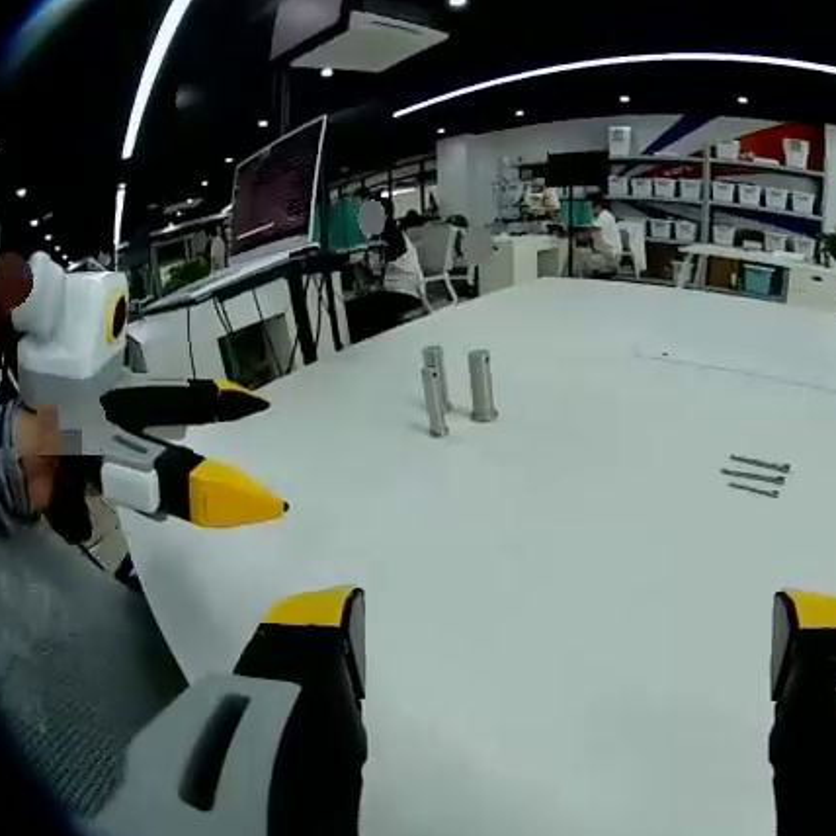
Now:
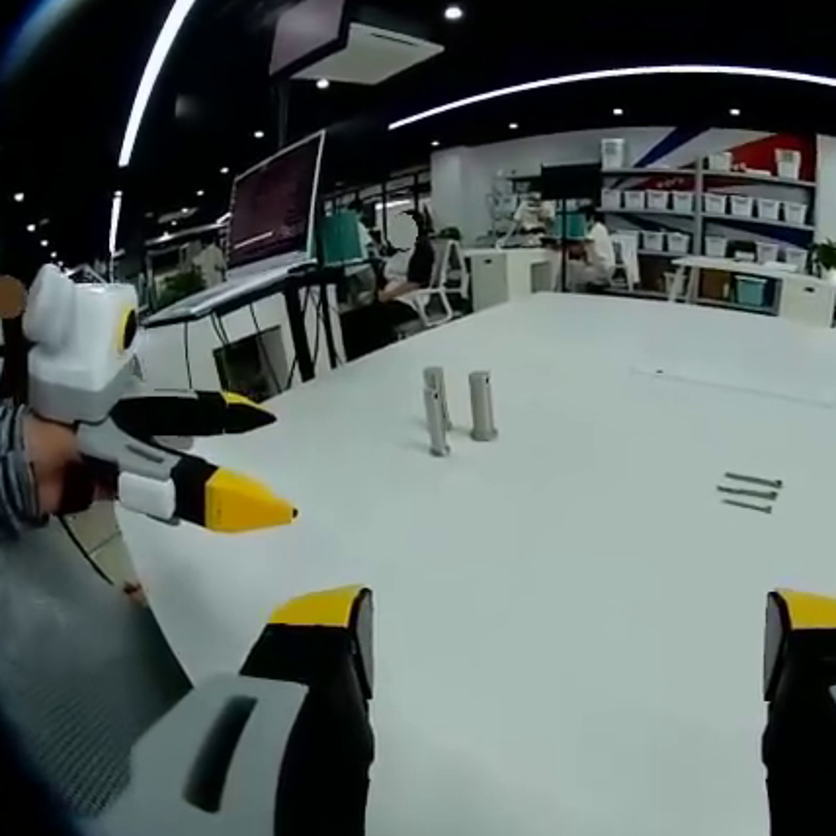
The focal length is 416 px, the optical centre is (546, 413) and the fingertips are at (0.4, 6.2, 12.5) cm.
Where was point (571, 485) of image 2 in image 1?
[572, 467]
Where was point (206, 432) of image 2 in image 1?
[198, 421]
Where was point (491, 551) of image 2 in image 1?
[488, 535]
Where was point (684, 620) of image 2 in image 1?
[686, 607]
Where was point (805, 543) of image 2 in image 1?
[813, 530]
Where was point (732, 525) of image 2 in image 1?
[738, 511]
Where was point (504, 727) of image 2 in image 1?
[500, 720]
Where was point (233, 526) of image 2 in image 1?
[220, 521]
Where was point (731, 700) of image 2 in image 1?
[735, 691]
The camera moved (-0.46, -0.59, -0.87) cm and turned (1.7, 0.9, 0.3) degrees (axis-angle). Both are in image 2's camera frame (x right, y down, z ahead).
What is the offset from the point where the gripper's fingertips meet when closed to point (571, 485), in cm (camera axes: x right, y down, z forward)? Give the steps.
In image 1: (572, 467)
Lens distortion: small
Without the rotation = (572, 467) rotated by (-1.7, -0.9, -0.3) degrees = (566, 479)
Shift in y = 479 - 485 = -6 px, too small to triangulate
Depth by eye ≈ 32.3 cm
Right of the camera = (x - centre x) × depth / focal length = (571 - 546) × 32.3 / 416 = 1.9 cm
Down from the camera = (y - centre y) × depth / focal length = (485 - 413) × 32.3 / 416 = 5.6 cm
Offset = (right, down, depth) - fingertips = (1.9, 5.6, 32.3) - (0.4, 6.2, 12.5) = (1.5, -0.6, 19.8) cm
Is that point where the fingertips would close? no
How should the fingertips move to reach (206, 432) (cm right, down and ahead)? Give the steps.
In image 1: (198, 421)
Lens distortion: too large to triangulate
Depth by eye ≈ 21.4 cm
Right of the camera ≈ -23.4 cm
Down from the camera ≈ 1.3 cm
Offset = (right, down, depth) - fingertips = (-23.4, 1.3, 21.4) - (0.4, 6.2, 12.5) = (-23.8, -4.9, 8.9) cm
Is that point where the fingertips would close? no
